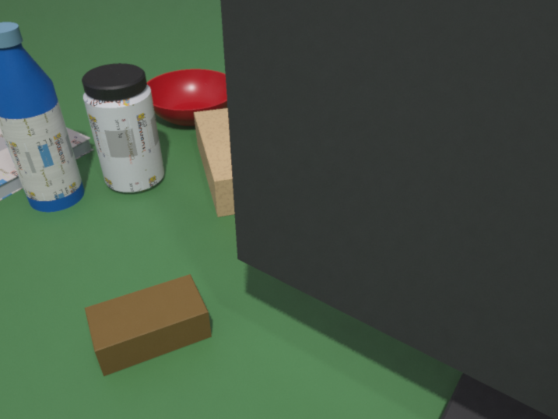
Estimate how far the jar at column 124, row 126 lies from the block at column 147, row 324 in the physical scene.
22.3 cm.

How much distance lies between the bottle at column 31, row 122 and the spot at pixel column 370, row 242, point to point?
36.6 cm.

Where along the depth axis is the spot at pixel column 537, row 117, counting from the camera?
19.1 cm.

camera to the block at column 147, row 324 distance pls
38.4 cm.

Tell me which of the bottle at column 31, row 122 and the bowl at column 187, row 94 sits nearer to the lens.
The bottle.

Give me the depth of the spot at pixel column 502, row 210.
21.9 cm.

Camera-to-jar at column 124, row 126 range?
51.4 cm.

